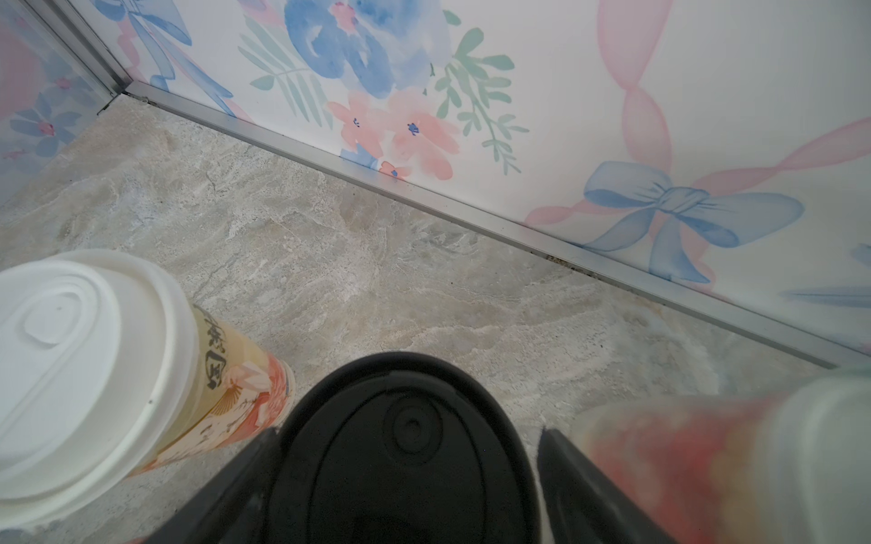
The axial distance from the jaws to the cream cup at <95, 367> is 0.5 inches.
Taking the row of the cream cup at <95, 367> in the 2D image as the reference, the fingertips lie below it.
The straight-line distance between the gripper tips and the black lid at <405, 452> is 0.3 inches.
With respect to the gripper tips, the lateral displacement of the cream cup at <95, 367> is 4.1 inches to the left.
